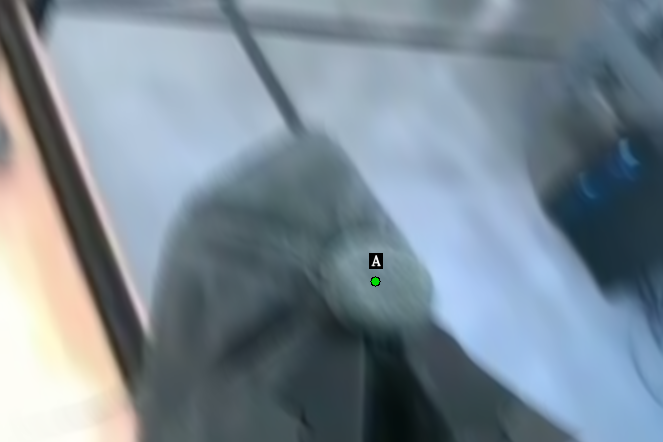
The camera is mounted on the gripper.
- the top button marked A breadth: 16 millimeters
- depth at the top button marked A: 99 millimeters
